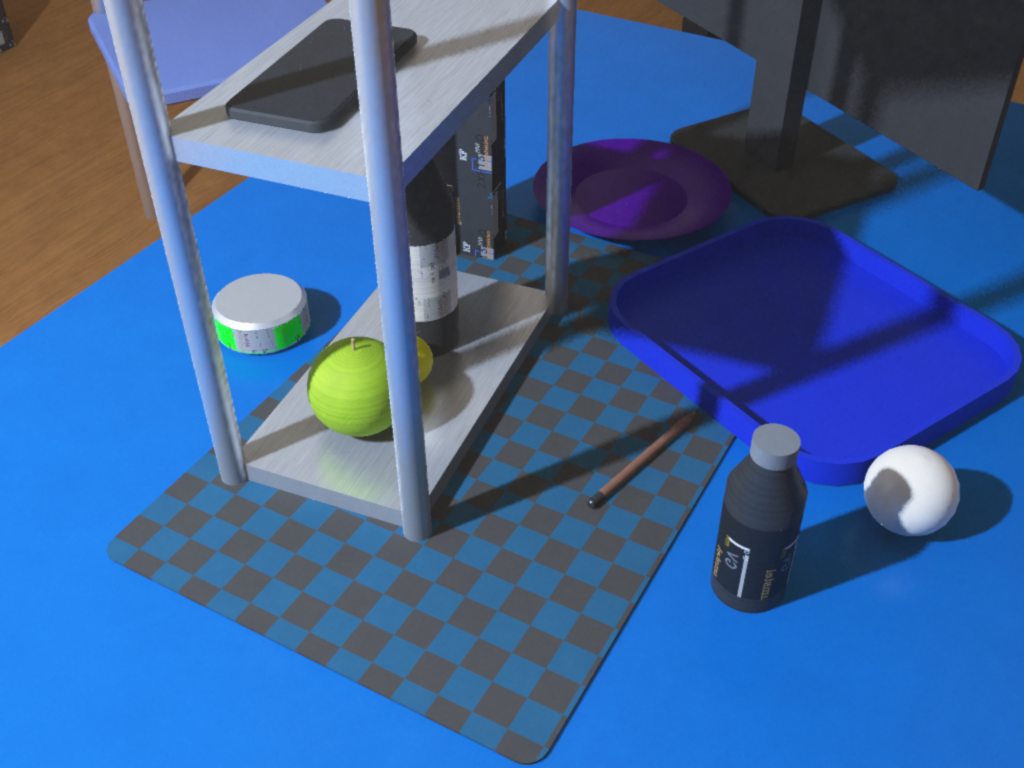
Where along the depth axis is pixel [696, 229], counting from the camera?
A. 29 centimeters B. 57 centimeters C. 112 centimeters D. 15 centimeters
C
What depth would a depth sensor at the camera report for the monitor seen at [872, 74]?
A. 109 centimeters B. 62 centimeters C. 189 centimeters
A
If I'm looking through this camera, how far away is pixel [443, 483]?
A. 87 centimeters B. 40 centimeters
A
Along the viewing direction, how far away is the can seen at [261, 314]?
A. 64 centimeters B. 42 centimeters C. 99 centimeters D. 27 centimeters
C
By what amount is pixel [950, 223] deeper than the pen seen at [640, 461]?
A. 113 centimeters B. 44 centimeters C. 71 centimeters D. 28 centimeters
D
